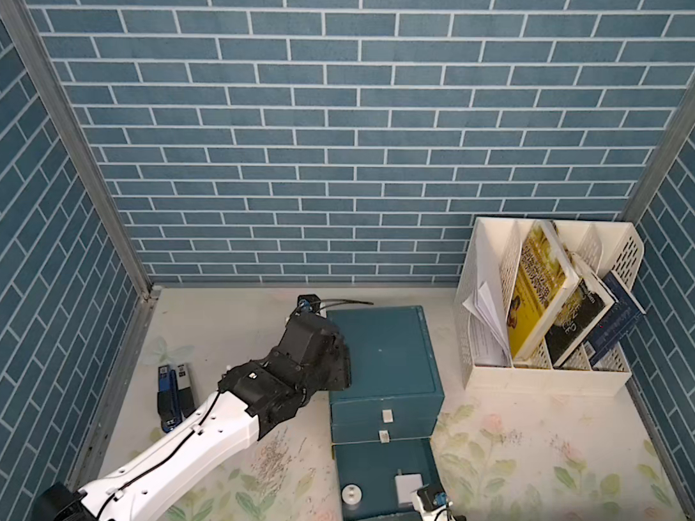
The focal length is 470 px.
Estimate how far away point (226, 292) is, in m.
1.228
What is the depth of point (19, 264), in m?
0.805
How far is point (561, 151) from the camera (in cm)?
98.0
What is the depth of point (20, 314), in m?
0.796
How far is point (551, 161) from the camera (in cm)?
101.0
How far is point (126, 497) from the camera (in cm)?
43.4
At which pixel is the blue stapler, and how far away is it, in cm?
(168, 380), 102.0 cm
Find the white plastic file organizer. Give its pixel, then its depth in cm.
(543, 306), 94.4 cm
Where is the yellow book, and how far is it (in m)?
(548, 275), 0.934 m
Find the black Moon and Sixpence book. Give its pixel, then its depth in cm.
(580, 313), 97.3 cm
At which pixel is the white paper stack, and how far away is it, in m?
(479, 301), 0.854 m
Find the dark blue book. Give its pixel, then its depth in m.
(626, 309), 0.975 m
